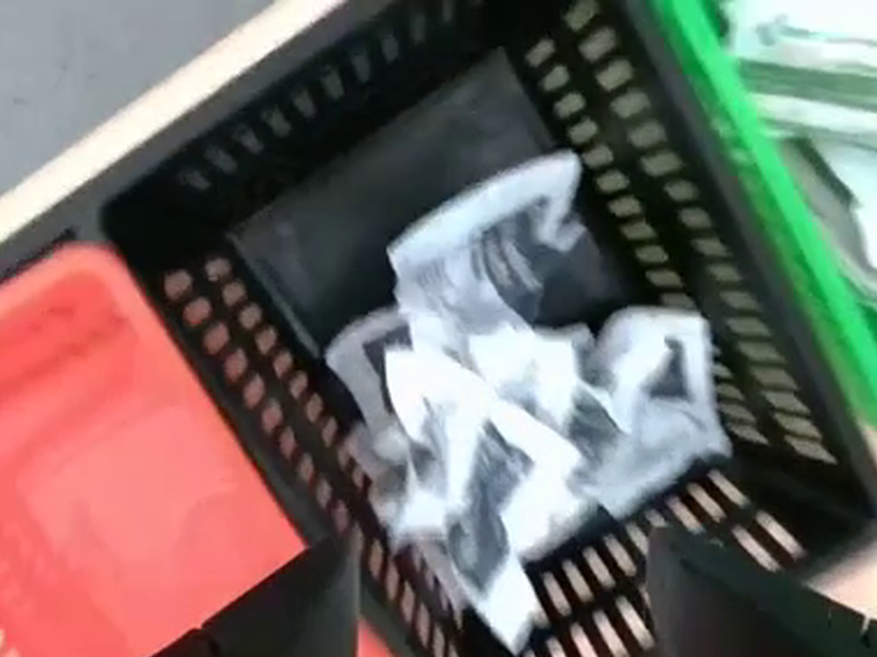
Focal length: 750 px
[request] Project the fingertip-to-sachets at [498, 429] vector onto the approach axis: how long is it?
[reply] 4.6 cm
